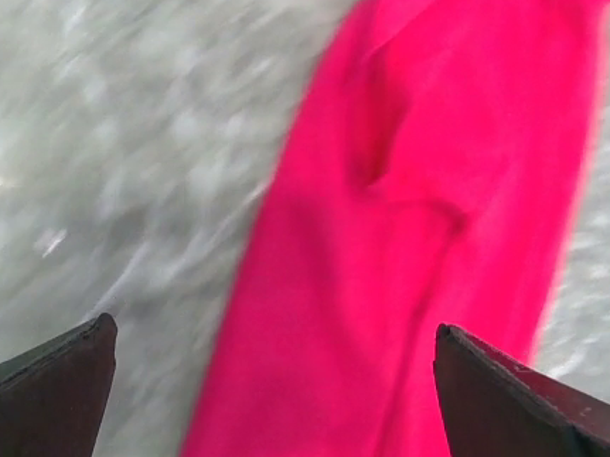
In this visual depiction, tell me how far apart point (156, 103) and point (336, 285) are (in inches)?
4.55

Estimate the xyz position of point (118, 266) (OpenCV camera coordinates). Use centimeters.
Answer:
(-7.7, 1.6, 22.6)

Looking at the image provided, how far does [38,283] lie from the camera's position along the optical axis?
0.21 metres

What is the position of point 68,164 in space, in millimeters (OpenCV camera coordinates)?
(-93, -25, 217)

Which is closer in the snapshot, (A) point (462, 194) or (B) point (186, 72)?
(B) point (186, 72)

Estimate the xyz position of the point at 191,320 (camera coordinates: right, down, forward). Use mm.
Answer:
(-50, 41, 241)

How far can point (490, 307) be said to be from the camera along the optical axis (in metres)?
0.31

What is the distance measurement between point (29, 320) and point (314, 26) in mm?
181

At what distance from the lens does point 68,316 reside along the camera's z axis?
0.22 metres

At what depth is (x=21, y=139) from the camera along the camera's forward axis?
0.21 m

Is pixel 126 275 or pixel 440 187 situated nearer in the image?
pixel 126 275

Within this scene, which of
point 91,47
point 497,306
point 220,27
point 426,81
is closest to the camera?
point 91,47

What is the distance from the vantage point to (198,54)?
0.24 meters

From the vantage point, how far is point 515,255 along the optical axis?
0.32 meters

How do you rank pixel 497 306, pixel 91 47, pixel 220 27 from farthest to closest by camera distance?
pixel 497 306 > pixel 220 27 > pixel 91 47

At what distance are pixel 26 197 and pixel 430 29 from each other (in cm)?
20.2

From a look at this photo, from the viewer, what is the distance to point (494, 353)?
0.395 feet

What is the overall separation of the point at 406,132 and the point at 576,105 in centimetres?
13.2

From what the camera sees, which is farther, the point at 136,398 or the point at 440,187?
the point at 440,187

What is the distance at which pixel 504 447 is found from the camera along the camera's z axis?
98 millimetres

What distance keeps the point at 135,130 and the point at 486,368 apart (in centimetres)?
17.4

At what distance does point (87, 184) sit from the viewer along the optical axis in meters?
0.22

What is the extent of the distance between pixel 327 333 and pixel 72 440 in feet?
0.53
